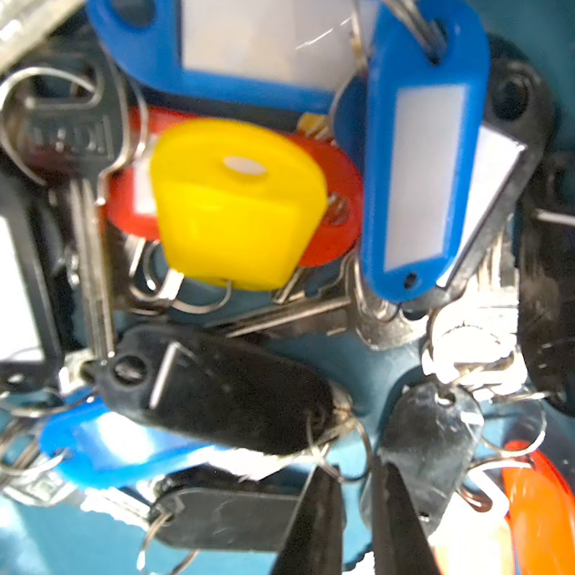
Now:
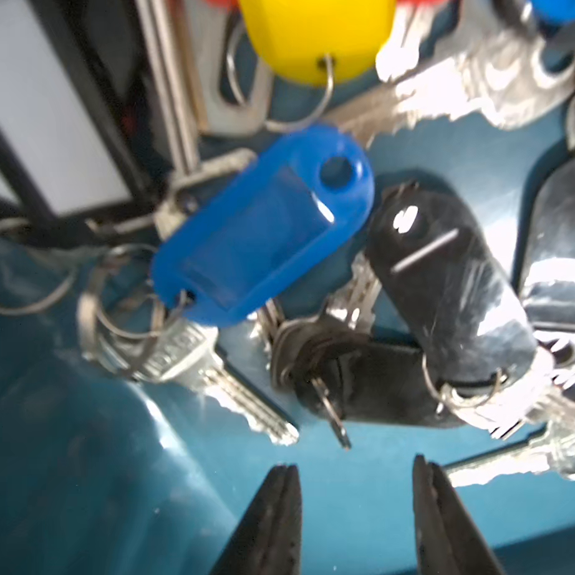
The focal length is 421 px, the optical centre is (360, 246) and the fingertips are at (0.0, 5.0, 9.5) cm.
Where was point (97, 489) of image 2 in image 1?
out of view
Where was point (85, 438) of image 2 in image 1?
out of view
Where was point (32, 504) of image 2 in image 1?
out of view
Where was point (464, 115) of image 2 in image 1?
[337, 334]
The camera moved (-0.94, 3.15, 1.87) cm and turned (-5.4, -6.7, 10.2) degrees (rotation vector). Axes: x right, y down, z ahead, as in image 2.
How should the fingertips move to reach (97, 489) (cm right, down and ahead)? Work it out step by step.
Same point in image 1: out of view, so can't triangulate
Depth by eye ≈ 9.3 cm
Right of the camera ≈ -5.8 cm
Down from the camera ≈ 5.0 cm
Offset = (right, down, depth) − fingertips = (-5.8, 5.0, 9.3) − (0.0, 5.0, 9.5) = (-5.8, 0.0, -0.2) cm
Would the fingertips close on that exact spot? no
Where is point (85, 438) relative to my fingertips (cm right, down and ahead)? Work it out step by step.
Same point in image 1: out of view, so can't triangulate
Depth by eye ≈ 9.2 cm
Right of the camera ≈ -6.0 cm
Down from the camera ≈ 3.9 cm
Offset = (right, down, depth) − fingertips = (-6.0, 3.9, 9.2) − (0.0, 5.0, 9.5) = (-6.0, -1.1, -0.3) cm
Would the fingertips close on that exact spot? no
